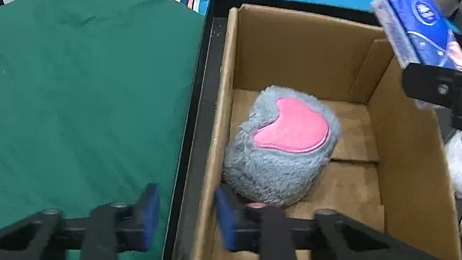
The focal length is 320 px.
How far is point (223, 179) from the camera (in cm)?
21.4
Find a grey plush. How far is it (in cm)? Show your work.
Position in the image: (278, 146)
Edges: (241, 123), (320, 172)
Size in the image = √((320 - 241)² + (172 - 123)²) = 93 px
Physical size ≈ 5.9 cm
Distance from the camera = focal length × physical size / size in the image = 320 × 5.9 / 93 = 20.3 cm
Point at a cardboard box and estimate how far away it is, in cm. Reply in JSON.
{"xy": [406, 138], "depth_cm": 20.3}
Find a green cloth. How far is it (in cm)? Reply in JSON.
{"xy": [22, 95], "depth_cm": 33.1}
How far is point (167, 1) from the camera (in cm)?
42.2
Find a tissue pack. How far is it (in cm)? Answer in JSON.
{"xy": [418, 30], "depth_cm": 13.0}
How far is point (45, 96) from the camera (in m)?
0.329
